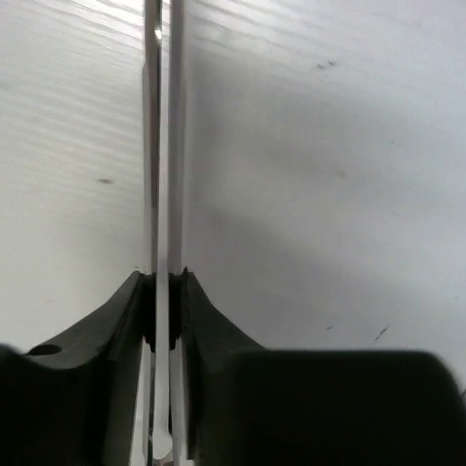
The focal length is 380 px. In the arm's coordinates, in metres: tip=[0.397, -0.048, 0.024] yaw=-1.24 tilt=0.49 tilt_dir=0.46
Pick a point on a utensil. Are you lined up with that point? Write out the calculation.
Utensil: pixel (162, 146)
Going straight down, the gripper lands at: (164, 277)
Error right in the picture ≈ -0.002 m
Error up in the picture ≈ 0.049 m
Picture right, in the arm's axes = (cos(yaw), sin(yaw)) = (cos(-1.24), sin(-1.24)) = (0.325, -0.946)
Picture up, in the arm's axes = (-sin(yaw), cos(yaw)) = (0.946, 0.325)
Move = error right * picture right + error up * picture up = -0.002 * (0.325, -0.946) + 0.049 * (0.946, 0.325) = (0.046, 0.018) m
Goal = tip + move = (0.397, -0.048) + (0.046, 0.018) = (0.443, -0.030) m
Length of the move = sqrt(0.046^2 + 0.018^2) = 0.049 m
Lined up (within 0.02 m)? 0.049 >= 0.02, so no
